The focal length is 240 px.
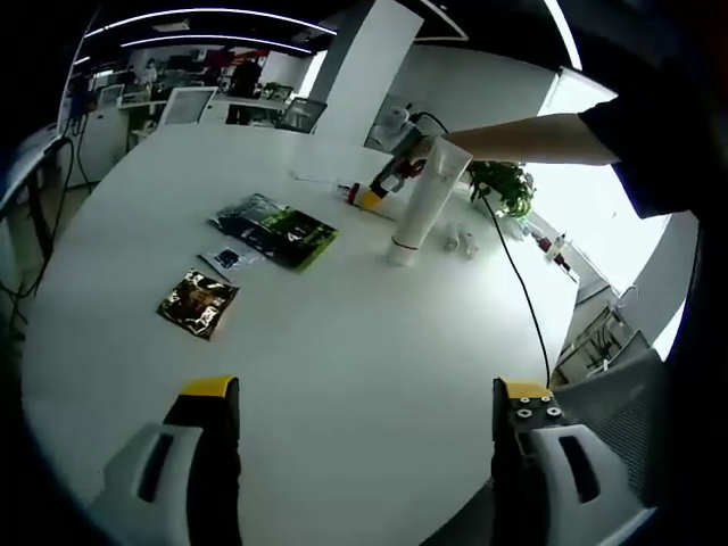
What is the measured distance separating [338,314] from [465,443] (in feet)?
0.597

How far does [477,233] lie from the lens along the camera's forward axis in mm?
668

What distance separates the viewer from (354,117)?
2493 mm

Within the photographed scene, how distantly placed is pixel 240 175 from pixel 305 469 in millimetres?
467

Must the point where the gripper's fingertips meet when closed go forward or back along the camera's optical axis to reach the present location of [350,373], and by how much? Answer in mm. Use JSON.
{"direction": "forward", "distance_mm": 68}

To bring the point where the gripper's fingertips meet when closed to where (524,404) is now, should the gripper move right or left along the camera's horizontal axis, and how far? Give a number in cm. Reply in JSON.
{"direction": "right", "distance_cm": 6.8}

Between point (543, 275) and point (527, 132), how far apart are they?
603mm

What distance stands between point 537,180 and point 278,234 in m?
2.618

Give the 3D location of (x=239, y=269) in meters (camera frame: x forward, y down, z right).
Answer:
(0.228, -0.004, -0.136)

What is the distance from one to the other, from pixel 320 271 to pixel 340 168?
0.458 metres

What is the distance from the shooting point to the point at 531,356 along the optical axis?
1.009ft

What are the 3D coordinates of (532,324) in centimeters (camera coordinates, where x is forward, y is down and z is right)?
(38.9, 10.3, 32.8)

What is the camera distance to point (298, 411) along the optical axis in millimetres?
150

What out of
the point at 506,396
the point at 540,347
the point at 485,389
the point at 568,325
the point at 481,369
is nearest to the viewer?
the point at 506,396

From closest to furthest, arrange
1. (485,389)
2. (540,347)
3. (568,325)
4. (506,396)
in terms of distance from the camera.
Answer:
(506,396) < (485,389) < (540,347) < (568,325)

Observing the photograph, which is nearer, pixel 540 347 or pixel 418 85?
pixel 540 347

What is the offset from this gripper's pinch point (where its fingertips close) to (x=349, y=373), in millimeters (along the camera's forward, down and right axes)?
(68, 35, -13)

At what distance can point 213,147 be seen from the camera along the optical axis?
0.467 meters

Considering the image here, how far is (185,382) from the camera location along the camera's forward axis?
0.124m

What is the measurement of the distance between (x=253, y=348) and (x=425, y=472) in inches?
6.87

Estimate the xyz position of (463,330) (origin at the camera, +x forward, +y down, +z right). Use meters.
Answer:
(0.294, 0.076, 0.125)

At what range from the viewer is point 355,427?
0.512 ft

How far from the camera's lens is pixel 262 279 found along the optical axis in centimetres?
23.1

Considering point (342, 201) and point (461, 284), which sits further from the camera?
point (342, 201)

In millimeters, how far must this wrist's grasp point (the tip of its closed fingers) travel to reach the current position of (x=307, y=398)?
72

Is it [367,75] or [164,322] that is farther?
[367,75]

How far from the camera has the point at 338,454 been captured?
134 mm
